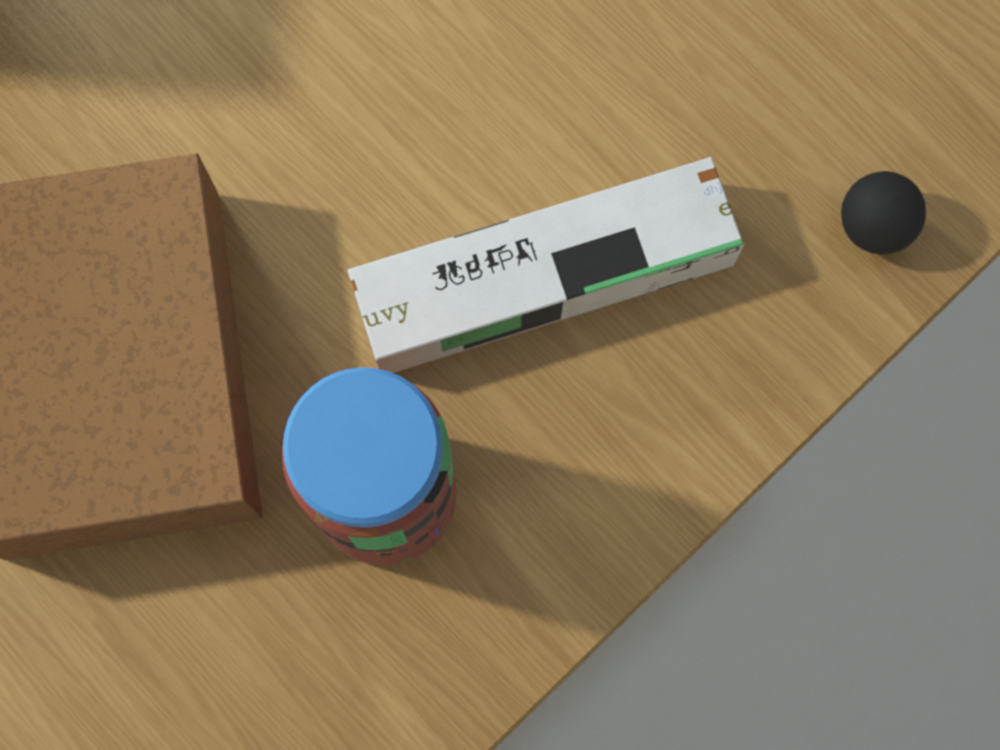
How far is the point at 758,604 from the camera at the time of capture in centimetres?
147.8

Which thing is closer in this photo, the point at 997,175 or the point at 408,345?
the point at 408,345

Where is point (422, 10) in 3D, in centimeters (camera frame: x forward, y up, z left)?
(84.5, 18.4, 3.9)

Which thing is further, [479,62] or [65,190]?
[479,62]

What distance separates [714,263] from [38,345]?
314 mm

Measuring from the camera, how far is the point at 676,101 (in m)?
0.835

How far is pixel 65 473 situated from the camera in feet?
2.405

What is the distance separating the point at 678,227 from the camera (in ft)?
2.565

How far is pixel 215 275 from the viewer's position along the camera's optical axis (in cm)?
75.7

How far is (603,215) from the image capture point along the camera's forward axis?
783mm

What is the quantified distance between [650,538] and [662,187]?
0.165 meters

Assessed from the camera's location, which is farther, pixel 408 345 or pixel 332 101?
pixel 332 101

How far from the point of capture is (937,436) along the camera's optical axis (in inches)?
59.46

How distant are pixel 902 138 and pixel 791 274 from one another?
91 mm

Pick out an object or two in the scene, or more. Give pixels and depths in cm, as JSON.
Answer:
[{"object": "ball", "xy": [883, 213], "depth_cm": 78.2}]

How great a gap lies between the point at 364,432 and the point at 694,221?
0.697ft

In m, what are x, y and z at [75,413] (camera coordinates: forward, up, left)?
(0.739, -0.017, 0.187)

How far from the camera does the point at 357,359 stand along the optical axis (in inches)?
31.75
